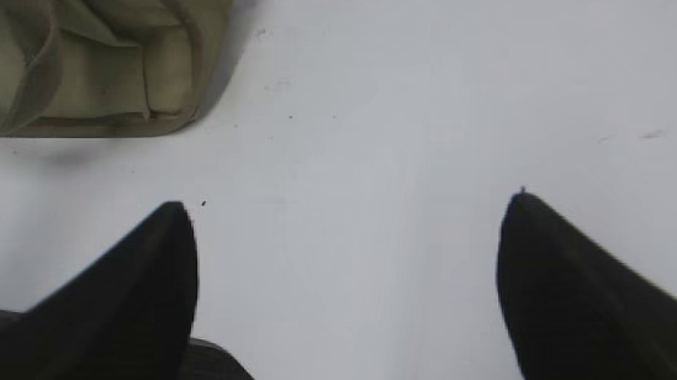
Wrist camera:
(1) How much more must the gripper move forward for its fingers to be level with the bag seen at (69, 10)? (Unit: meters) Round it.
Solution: About 0.27 m along the axis.
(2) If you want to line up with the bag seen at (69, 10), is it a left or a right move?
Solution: The bag seen at (69, 10)? left.
